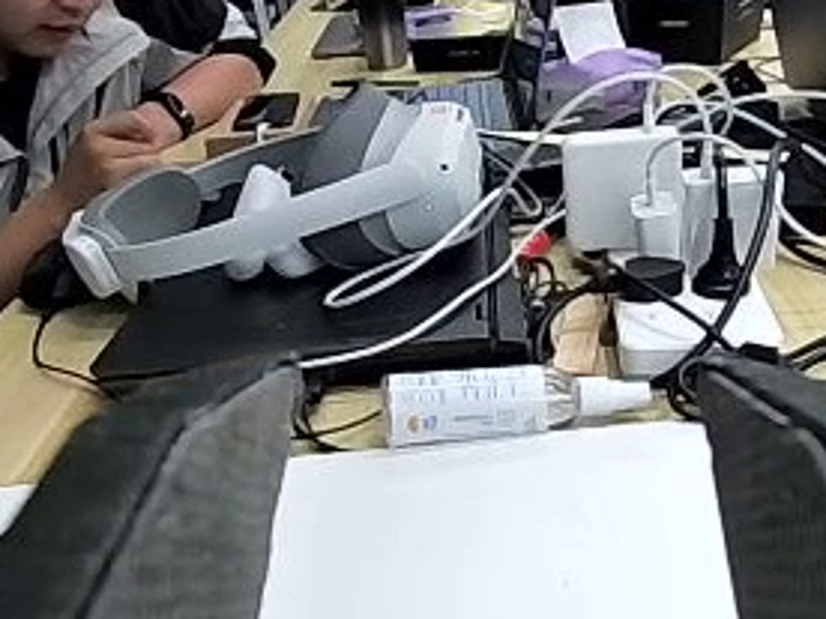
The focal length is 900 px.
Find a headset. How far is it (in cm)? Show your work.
Position in the image: (348, 195)
Edge pixels: (89, 287), (476, 135)
Apparent size = sqrt((476 - 89)^2 + (287 - 135)^2) = 416 px
True size ≈ 27.9 cm
Depth = focal length * true size / apparent size = 900 * 27.9 / 416 = 60.4 cm
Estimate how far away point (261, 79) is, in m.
1.26
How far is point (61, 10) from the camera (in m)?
0.89
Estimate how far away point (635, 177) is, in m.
0.59
